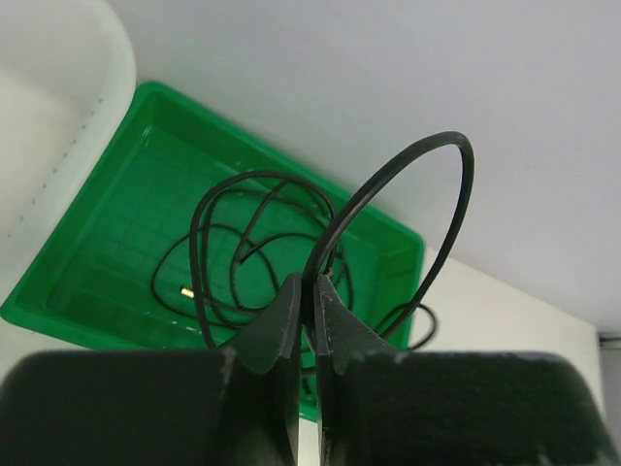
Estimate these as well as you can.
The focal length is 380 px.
the point at 308,24 or the point at 417,315 in front: the point at 308,24
the point at 313,176 distance from lens: 43.3 cm
distance the point at 246,171 to the point at 408,21: 24.0 cm
nearest pick (the point at 184,221, the point at 408,21): the point at 408,21
the point at 239,121 z distance from camera: 40.9 cm
the point at 246,171 depth: 44.3 cm
